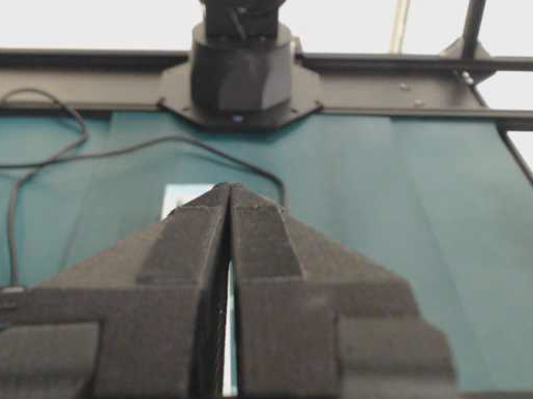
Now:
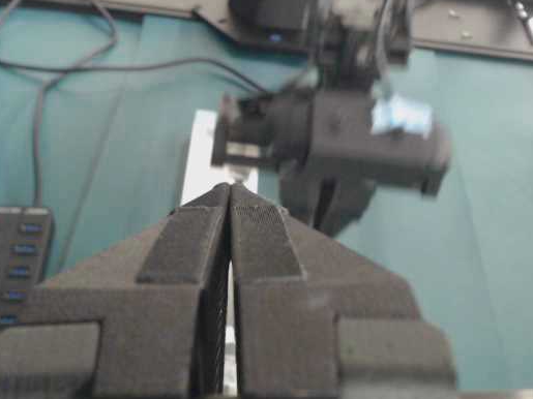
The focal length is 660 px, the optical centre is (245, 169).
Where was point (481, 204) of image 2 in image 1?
[451, 244]
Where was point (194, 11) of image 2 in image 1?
[159, 104]
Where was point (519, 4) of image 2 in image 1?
[465, 73]
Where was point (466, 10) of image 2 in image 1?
[416, 82]
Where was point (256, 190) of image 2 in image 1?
hidden
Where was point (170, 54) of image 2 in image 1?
[139, 142]
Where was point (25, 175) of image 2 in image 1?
[1, 260]
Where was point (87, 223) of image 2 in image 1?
hidden
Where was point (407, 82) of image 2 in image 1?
[367, 145]
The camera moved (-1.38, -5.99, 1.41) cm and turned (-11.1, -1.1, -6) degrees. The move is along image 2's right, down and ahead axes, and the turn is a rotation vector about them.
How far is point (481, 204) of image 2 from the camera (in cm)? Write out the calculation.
Match in image 1: (451, 244)
Lens distortion: small
With the camera's turn undone = (451, 244) rotated by (11.1, 1.1, 6) degrees = (461, 138)
Disparity in y = 138 - 204 = -66 px
Pixels from centre = 138 - 169 = -31 px
Depth = (focal length * move down - pixels from centre * move ahead) / disparity = (660 * (-5.99) - (-31) * 1.41) / (-66) = (-3953.4 - (-43.71)) / (-66) = -3909.69 / (-66) = 59.2 cm
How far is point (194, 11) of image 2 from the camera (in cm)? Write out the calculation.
Match in image 1: (159, 104)
Lens distortion: small
With the camera's turn undone = (159, 104) rotated by (11.1, 1.1, 6) degrees = (183, -37)
Disparity in y = -37 - 11 = -48 px
Pixels from centre = -37 - 169 = -206 px
Depth = (focal length * move down - pixels from centre * move ahead) / disparity = (660 * (-5.99) - (-206) * 1.41) / (-48) = (-3953.4 - (-290.46)) / (-48) = -3662.94 / (-48) = 76.3 cm
